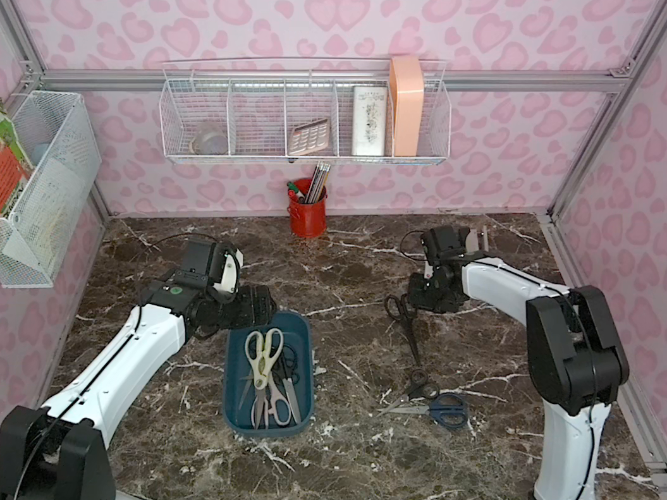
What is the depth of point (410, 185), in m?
1.22
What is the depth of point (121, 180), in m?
1.20
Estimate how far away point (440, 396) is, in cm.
91.6
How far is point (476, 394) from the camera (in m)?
0.92
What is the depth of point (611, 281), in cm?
107.9
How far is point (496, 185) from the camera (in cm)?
122.2
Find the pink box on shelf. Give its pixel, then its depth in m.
(407, 85), 0.826 m
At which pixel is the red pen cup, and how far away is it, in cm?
(306, 220), 117.4 cm
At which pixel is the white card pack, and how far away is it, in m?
(369, 103), 0.934 m
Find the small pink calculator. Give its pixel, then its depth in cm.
(308, 138), 96.1 cm
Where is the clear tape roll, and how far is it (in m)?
(207, 143), 0.945 m
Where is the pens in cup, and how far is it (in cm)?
(319, 180), 113.9 cm
